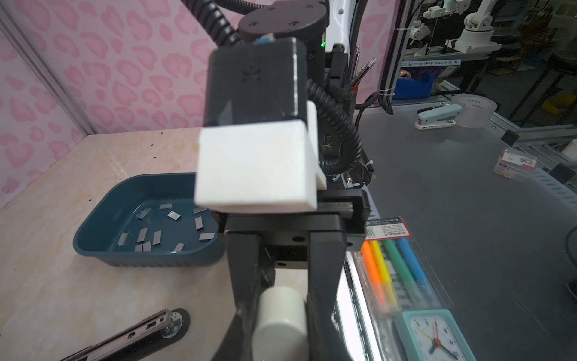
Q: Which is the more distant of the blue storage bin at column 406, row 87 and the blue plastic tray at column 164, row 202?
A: The blue storage bin is further away.
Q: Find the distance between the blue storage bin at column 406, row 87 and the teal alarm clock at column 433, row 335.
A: Approximately 0.666 metres.
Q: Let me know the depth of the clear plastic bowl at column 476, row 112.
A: The camera is 0.538 metres from the clear plastic bowl at column 476, row 112.
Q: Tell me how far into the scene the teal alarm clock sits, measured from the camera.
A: 0.235 metres, roughly.
